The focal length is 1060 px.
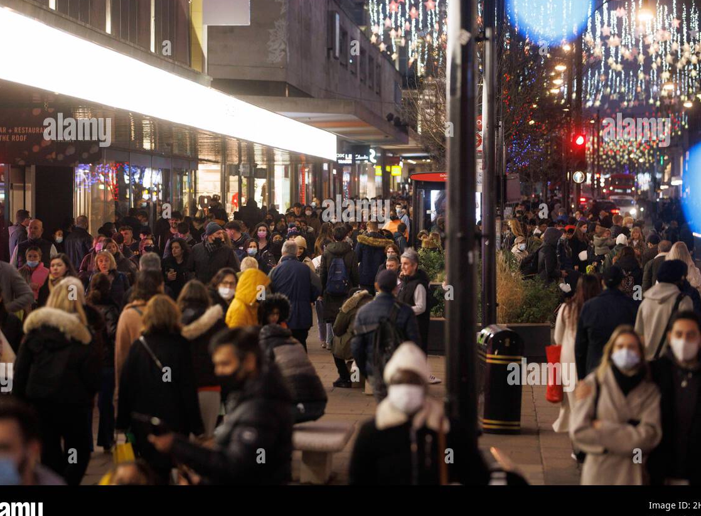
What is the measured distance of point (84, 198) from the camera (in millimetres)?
26248

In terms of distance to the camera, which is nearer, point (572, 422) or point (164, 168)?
point (572, 422)

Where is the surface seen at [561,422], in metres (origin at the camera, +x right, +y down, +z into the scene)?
(2.09, 1.62, 10.49)

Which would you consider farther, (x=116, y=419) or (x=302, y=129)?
(x=302, y=129)

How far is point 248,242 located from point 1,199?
811 cm

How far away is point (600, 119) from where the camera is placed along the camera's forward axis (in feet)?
184

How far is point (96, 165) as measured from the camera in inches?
1056

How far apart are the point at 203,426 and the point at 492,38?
625 centimetres

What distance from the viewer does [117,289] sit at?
1160 cm

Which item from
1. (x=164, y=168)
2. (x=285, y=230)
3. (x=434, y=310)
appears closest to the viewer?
(x=434, y=310)

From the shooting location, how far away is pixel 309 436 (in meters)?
8.65

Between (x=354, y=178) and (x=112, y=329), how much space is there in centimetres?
6287

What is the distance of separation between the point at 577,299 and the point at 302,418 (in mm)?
3222

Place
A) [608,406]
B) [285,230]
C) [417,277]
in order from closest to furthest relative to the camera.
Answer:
[608,406] < [417,277] < [285,230]

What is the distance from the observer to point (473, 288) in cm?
718

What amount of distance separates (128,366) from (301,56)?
154 feet

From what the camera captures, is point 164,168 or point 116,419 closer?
point 116,419

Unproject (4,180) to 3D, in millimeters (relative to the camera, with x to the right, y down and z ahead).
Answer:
(-7521, -1683, 23077)

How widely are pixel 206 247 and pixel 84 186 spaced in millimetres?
12098

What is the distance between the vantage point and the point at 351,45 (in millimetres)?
67297

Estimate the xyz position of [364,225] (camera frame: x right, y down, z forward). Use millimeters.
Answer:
(348, -831, 26754)

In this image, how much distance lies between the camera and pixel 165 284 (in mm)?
14872

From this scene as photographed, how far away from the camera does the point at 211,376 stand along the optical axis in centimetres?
887
